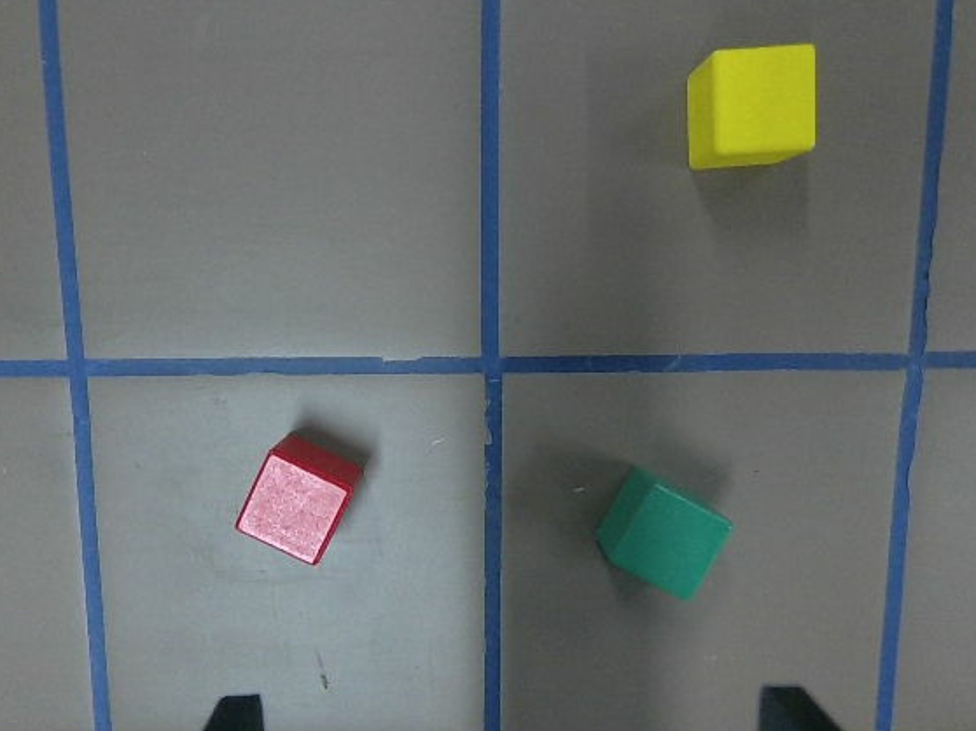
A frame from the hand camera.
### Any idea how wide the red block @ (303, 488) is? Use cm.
4.8 centimeters

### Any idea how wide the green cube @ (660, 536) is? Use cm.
6.2 centimeters

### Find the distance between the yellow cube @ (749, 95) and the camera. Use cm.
39.5 centimeters

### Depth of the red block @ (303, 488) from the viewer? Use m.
0.423 meters

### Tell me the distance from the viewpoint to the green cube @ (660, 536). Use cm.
42.9 centimeters

